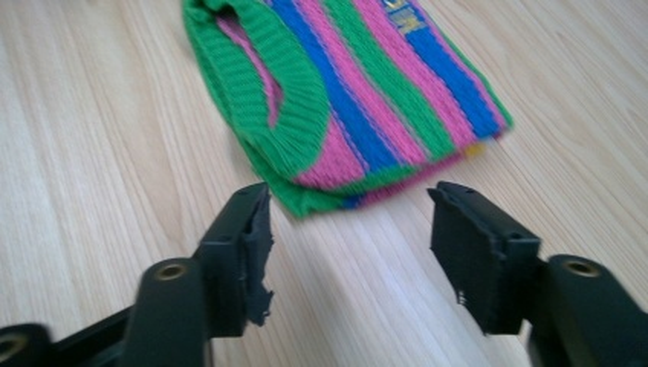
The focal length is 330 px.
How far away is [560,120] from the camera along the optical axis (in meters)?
0.213

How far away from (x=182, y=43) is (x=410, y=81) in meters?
0.124

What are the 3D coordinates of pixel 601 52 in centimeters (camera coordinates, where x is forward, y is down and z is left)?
(25.1, -9.9, -21.1)

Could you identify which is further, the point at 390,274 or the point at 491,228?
the point at 390,274

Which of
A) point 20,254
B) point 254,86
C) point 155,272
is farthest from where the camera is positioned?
point 254,86

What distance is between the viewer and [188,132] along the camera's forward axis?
6.27 inches

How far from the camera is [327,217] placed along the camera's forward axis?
0.154 m

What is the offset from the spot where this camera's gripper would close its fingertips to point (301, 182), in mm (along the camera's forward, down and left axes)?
(34, -7, 18)

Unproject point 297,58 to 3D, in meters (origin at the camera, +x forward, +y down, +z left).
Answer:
(0.174, -0.065, 0.014)

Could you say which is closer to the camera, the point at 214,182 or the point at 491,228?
the point at 491,228

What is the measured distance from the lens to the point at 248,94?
16.6cm

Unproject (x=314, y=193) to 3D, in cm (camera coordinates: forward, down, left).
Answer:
(15.1, 0.5, 0.4)

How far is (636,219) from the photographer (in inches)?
7.53

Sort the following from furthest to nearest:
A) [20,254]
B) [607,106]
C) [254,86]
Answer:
1. [607,106]
2. [254,86]
3. [20,254]

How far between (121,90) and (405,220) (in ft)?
0.501

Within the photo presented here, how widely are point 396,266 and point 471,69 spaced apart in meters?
0.109

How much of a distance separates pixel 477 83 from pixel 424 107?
0.105 feet

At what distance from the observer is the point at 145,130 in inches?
6.13

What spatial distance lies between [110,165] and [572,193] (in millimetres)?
242

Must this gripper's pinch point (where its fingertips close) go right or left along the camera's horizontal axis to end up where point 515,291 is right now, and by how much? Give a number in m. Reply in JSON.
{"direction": "right", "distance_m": 0.032}

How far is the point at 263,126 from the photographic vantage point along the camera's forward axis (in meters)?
0.158

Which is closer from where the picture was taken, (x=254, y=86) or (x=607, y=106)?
(x=254, y=86)

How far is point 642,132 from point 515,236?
0.238 m

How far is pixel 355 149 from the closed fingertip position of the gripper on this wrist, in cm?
4.8

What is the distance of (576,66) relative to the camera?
239 mm

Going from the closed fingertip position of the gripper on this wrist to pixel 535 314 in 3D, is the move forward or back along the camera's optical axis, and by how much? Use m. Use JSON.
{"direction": "back", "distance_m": 0.043}

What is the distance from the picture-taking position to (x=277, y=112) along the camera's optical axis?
16.3cm
